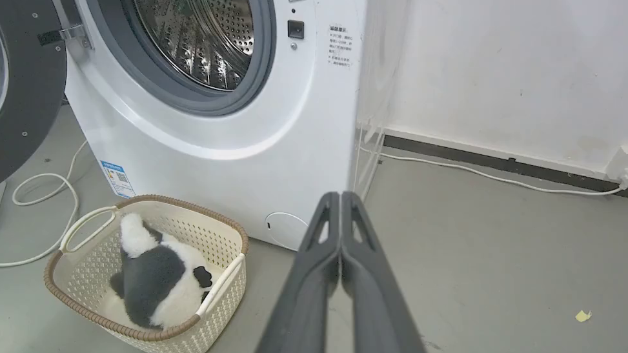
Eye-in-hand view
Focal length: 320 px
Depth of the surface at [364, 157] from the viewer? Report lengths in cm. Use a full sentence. The surface at [364, 157] sits 60.5 cm from the camera.
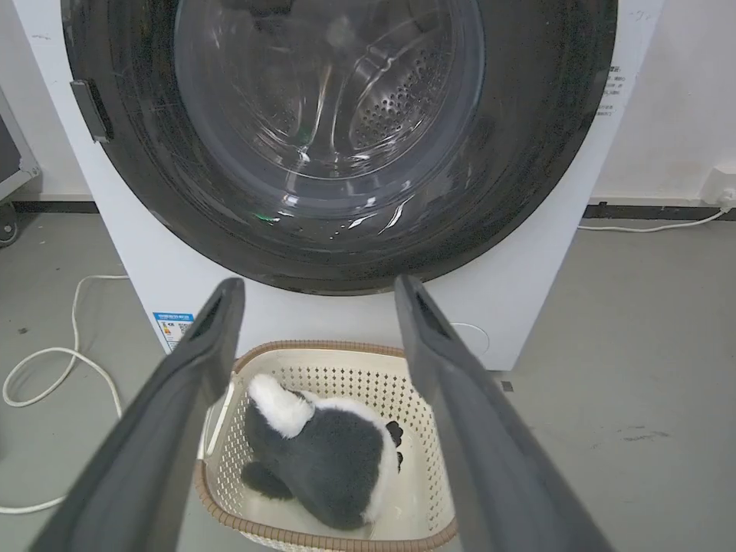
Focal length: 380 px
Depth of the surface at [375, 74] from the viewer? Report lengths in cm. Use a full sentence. The surface at [375, 74] sits 39.7 cm from the camera.
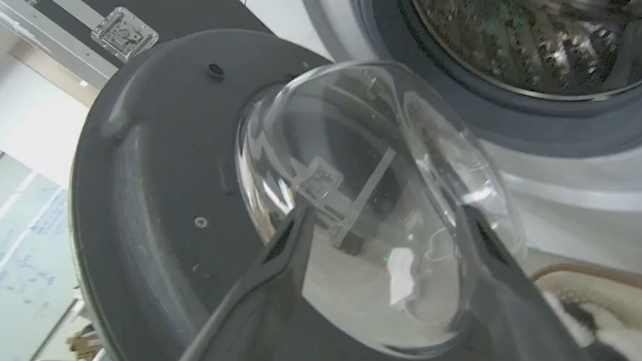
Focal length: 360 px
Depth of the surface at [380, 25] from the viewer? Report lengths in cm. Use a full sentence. The surface at [380, 25] sits 42.9 cm from the camera.
